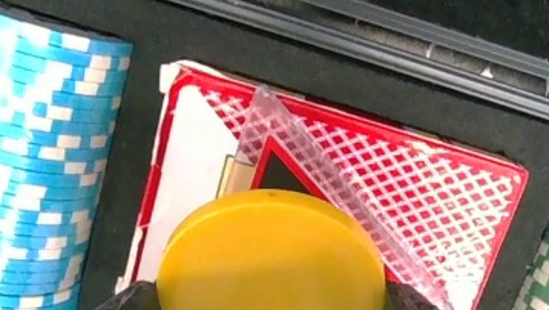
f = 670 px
1. how far between the yellow disc at (273,261) and the red deck at (427,174)
Tell me briefly.
4.5 cm
2. What's the camera's distance to point (284,169)? Tell me briefly.
Around 15.4 cm.
3. Measure point (32,29) to point (523,217), straight line. Answer in a sentence.
It's about 12.6 cm.
4. Who's closer to the camera, point (511,257) or the yellow disc at (273,261)? Answer in a sentence.
Pretty sure it's the yellow disc at (273,261).
